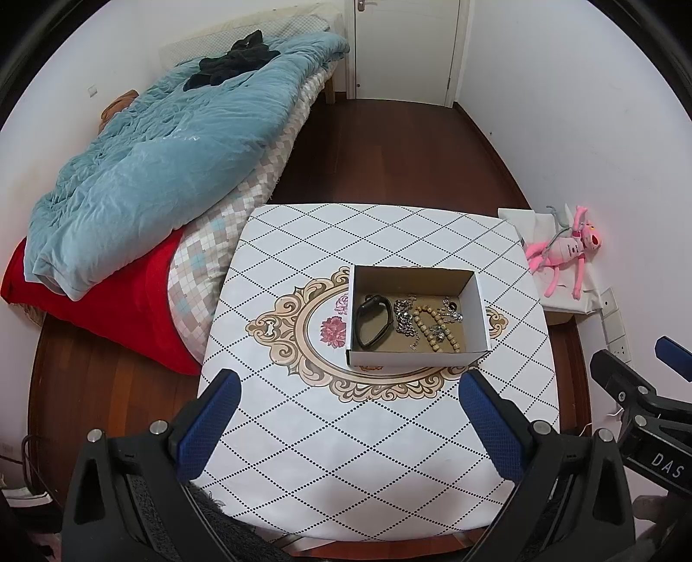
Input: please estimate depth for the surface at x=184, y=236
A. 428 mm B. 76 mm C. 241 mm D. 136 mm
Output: A
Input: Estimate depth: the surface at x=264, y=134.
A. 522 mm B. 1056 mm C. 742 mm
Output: A
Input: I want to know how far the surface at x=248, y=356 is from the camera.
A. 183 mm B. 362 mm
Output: B
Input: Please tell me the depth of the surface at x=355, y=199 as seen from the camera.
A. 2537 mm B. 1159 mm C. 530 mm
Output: B
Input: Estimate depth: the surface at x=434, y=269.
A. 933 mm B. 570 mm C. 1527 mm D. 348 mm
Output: D
